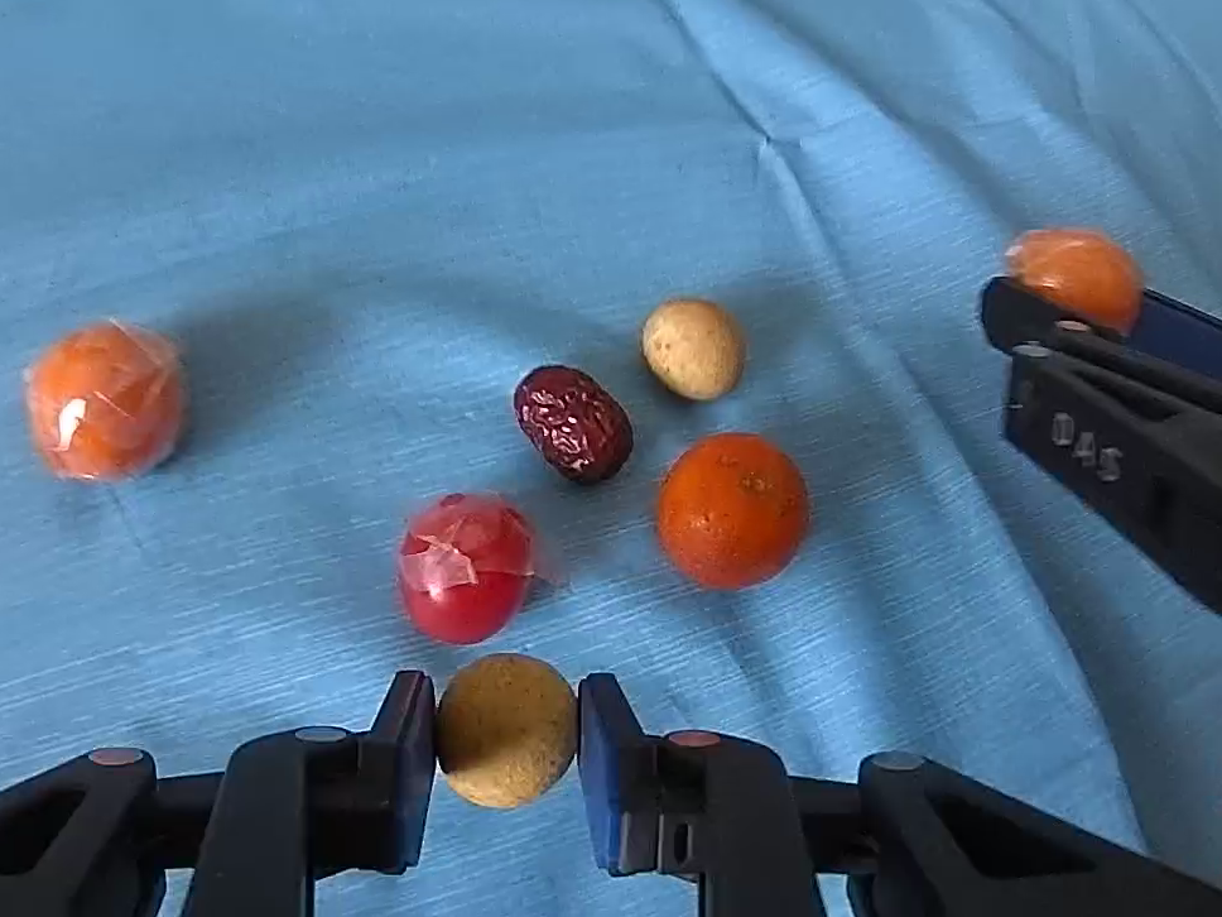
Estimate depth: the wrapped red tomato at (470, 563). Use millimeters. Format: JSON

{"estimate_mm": 192}

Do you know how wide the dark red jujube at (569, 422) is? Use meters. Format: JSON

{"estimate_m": 0.022}

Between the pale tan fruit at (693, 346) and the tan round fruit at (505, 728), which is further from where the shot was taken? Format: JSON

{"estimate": "pale tan fruit"}

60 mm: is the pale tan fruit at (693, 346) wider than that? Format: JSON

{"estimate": false}

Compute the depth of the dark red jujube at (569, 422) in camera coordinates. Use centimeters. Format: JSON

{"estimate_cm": 21.9}

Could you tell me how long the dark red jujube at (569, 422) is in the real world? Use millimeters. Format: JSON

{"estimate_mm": 32}

